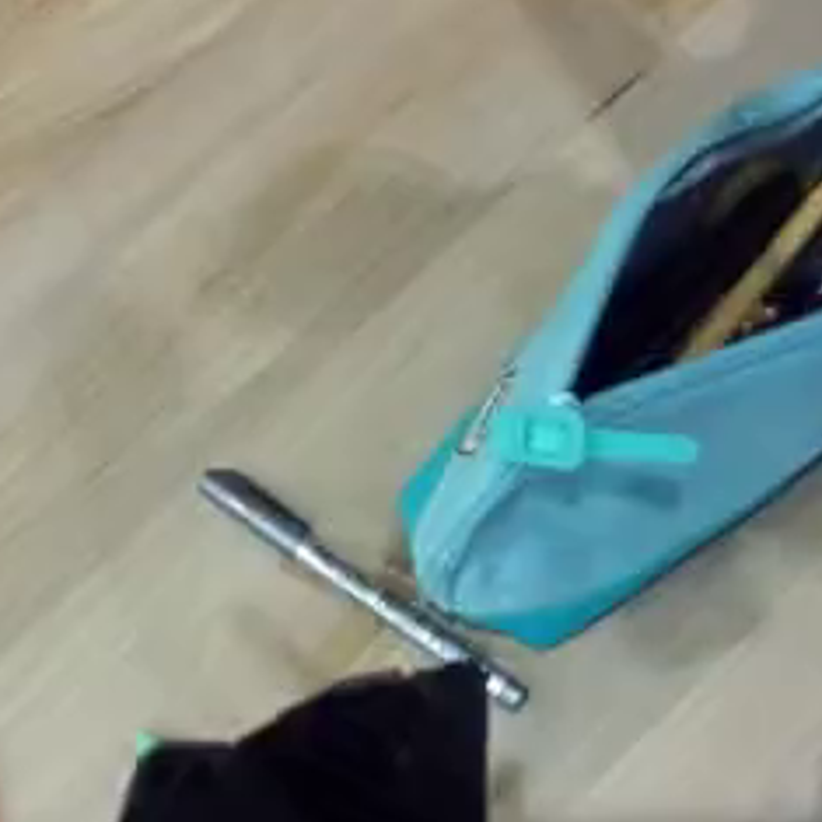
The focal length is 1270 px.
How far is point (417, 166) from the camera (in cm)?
49.4
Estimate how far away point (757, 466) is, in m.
0.413
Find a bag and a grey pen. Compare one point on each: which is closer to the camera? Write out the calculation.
Bag: at (606, 466), depth ≈ 38.5 cm
Grey pen: at (239, 498), depth ≈ 45.4 cm
Depths: 38.5 < 45.4
Answer: bag
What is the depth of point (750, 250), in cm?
44.5
